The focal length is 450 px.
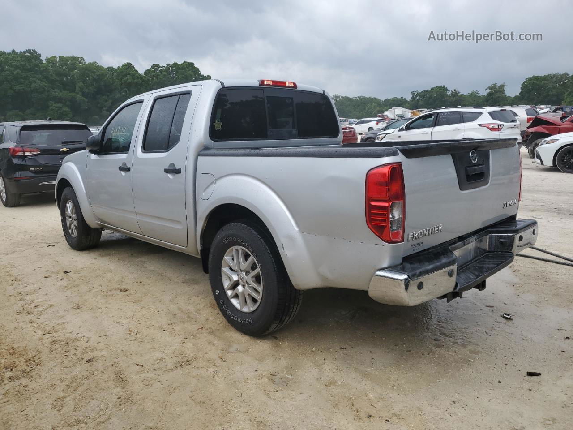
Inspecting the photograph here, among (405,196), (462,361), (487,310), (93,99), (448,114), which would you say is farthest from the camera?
(93,99)

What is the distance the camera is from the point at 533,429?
7.41 feet

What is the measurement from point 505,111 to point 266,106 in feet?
38.6

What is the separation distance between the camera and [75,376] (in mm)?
2824

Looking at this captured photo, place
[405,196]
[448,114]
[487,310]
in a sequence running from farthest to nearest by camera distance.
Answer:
[448,114], [487,310], [405,196]

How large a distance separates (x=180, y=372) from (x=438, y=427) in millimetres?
1564

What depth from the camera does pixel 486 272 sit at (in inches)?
117

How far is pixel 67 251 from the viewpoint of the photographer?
5.77 meters

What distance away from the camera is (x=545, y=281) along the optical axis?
169 inches

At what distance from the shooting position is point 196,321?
3.59 m

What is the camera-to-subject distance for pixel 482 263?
10.2 feet

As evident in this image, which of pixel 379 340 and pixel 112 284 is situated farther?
pixel 112 284

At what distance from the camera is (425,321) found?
3.53 metres

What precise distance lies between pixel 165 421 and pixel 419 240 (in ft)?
5.67

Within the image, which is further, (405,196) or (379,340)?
(379,340)

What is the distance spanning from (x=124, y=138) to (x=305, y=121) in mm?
1856

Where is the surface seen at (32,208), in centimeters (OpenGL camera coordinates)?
(-519, 12, -916)

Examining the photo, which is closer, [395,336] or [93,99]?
[395,336]

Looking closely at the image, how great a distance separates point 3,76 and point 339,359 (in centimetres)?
6714

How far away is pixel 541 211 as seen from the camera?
7137 millimetres

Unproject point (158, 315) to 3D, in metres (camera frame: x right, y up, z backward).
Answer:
(-1.07, -0.83, -3.73)

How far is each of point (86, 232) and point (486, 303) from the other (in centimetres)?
455

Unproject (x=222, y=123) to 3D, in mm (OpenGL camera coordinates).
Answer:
(-537, 771, -3777)
